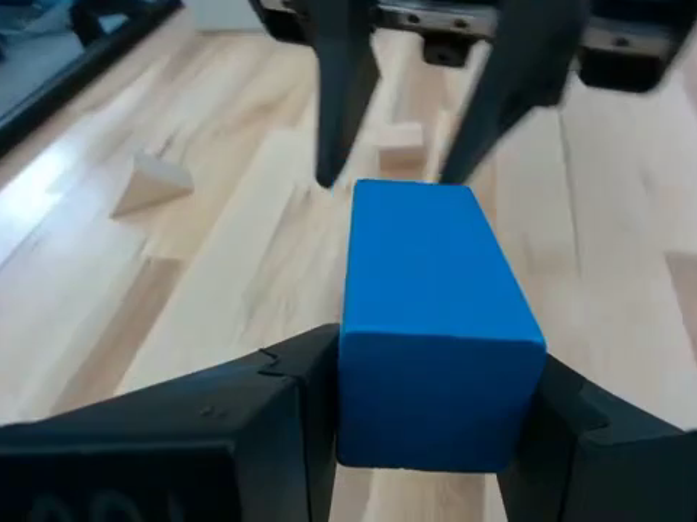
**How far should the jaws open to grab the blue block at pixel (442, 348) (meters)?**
About 0.031 m across.

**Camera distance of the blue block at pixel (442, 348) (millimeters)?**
Its depth is about 74 mm.

